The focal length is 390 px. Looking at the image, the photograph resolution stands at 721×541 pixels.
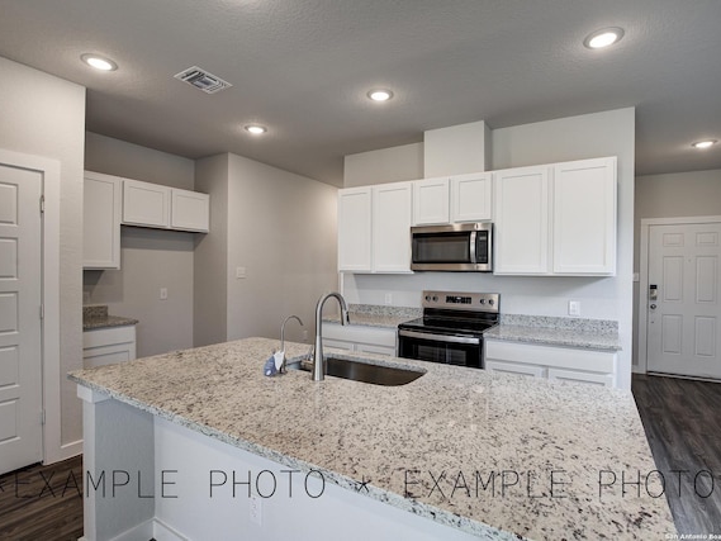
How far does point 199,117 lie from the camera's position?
10.9ft

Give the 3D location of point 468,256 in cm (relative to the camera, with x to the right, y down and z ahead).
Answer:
(89, -12, 318)

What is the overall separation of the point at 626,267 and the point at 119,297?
4519mm

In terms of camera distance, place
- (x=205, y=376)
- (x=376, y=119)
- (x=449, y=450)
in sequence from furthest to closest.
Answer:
(x=376, y=119) → (x=205, y=376) → (x=449, y=450)

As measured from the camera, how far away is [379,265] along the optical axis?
12.1 ft

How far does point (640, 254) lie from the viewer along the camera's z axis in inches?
199

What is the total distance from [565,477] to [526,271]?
231 centimetres

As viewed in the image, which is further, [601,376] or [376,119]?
[376,119]

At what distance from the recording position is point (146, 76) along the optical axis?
8.71 feet

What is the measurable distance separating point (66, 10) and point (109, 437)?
6.92 feet

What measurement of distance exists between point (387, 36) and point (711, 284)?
513 centimetres

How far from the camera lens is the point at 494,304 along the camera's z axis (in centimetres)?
344

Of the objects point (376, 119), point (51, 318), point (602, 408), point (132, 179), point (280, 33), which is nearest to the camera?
point (602, 408)

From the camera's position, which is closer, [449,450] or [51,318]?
[449,450]

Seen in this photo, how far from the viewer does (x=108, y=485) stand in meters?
1.80

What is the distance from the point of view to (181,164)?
4.51 m

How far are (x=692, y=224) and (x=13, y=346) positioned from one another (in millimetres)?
6863

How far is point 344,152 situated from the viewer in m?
4.26

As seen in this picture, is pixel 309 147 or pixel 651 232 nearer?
pixel 309 147

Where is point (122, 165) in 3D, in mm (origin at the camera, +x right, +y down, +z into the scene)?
(-2392, -1059, 3982)

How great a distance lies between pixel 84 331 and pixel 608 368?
12.4 feet

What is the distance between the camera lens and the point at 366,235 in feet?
12.3

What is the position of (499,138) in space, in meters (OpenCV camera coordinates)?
(1.26, -1.19, 3.47)
